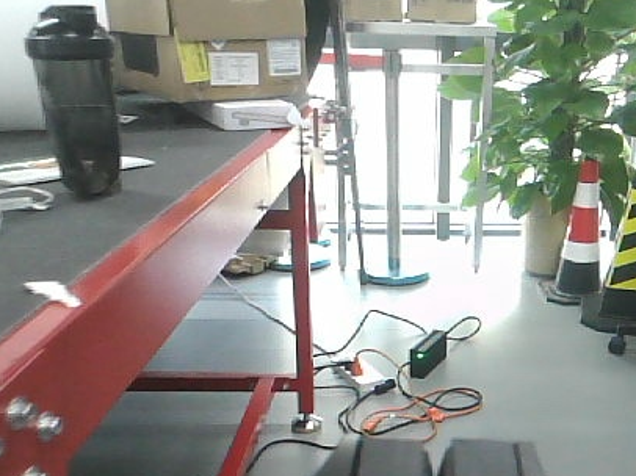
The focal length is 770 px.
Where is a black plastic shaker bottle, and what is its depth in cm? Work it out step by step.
Position in the image: (74, 97)
Endpoints: (43, 110), (114, 91)
Span in the image = sqrt((114 - 43)^2 + (110 - 91)^2) = 73 px
Actual span: about 7.8 cm
Distance from the camera = focal length * actual span / span in the image = 770 * 7.8 / 73 = 82.3 cm
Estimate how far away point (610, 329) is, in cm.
273.6
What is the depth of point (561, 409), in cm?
223.9
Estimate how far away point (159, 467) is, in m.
1.937
